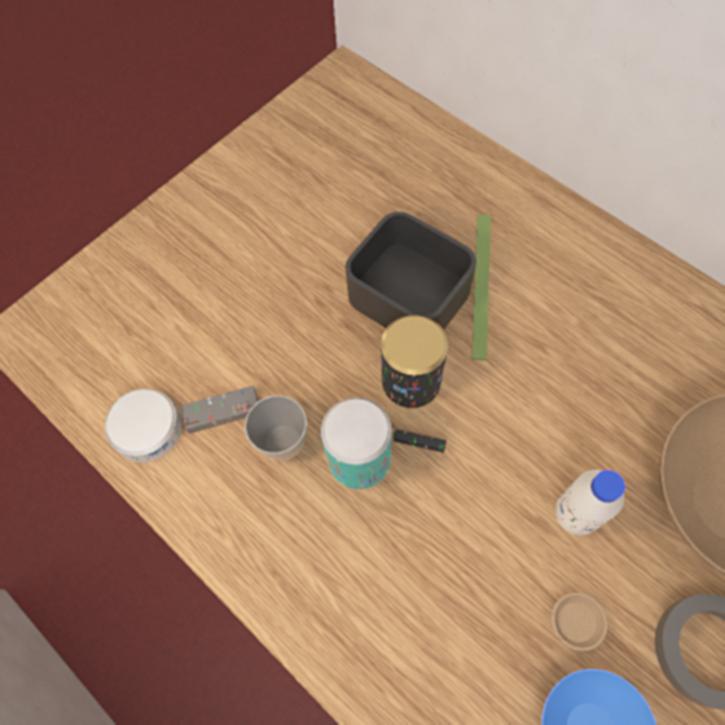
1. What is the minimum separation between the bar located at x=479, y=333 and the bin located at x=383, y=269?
5 millimeters
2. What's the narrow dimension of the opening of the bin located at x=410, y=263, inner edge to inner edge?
112 millimeters
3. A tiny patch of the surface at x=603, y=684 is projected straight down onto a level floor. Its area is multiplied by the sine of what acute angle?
44 deg
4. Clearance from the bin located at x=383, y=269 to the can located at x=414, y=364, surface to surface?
14 millimeters
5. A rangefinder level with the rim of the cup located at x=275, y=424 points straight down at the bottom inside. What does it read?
64 millimeters
